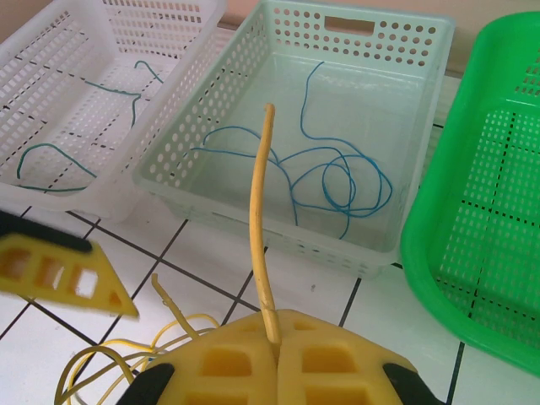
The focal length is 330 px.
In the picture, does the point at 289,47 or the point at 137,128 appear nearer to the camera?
the point at 137,128

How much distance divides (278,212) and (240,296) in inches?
3.95

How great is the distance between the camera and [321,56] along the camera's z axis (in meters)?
0.494

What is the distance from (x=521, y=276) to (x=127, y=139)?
390 mm

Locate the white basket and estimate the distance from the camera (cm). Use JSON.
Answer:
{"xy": [51, 51], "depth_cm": 48.1}

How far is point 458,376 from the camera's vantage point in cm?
27.6

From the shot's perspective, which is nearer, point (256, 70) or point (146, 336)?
point (146, 336)

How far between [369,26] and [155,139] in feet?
1.061

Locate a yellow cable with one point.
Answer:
[260,219]

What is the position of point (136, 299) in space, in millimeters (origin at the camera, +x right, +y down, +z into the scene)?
(-137, 97, 341)

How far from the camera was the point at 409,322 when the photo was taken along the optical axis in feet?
0.989

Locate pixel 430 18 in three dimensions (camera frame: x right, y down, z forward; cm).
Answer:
(19.6, -22.7, 40.1)

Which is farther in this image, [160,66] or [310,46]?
[160,66]

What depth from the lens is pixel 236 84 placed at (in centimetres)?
45.2

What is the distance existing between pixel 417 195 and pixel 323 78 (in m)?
0.282

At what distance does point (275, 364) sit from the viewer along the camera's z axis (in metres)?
0.064

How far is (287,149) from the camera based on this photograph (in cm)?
41.9

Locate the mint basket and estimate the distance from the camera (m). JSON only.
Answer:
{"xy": [371, 42], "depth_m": 0.450}

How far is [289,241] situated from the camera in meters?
0.310

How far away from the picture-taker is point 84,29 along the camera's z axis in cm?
51.0
